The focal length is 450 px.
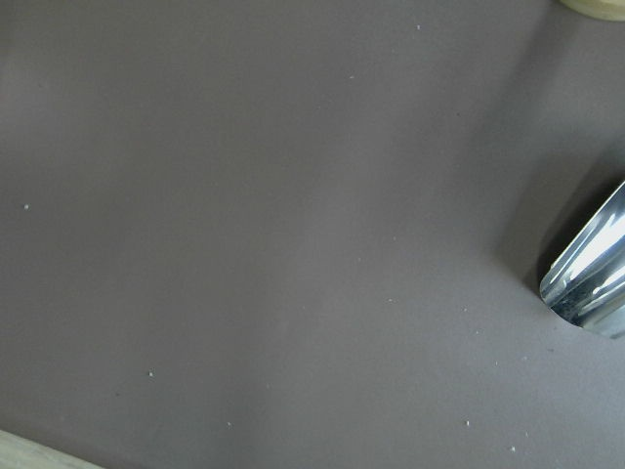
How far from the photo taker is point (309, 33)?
308 mm

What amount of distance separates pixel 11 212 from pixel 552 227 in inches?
14.91

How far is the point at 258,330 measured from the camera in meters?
0.322

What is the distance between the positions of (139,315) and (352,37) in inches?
9.55

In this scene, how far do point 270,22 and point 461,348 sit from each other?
0.871 feet

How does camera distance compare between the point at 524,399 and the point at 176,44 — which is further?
the point at 524,399

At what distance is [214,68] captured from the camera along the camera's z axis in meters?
0.307

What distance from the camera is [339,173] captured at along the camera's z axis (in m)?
0.315

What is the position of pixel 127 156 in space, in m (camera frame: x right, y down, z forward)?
(-0.127, -0.052, 0.309)

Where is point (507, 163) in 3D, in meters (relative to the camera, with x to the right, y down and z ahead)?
(0.137, -0.049, 0.320)

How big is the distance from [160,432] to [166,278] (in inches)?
4.39

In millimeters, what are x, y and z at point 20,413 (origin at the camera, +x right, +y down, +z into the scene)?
(-208, 128, 319)

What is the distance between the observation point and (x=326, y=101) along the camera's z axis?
0.312m

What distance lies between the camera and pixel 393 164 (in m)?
0.317

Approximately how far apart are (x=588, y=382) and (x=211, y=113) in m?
0.336

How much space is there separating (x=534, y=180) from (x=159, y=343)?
290 millimetres

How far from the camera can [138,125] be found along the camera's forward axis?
12.12 inches

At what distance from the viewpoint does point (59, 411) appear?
320 mm

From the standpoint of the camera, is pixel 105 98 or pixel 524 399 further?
pixel 524 399

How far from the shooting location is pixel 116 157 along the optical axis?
12.16 inches
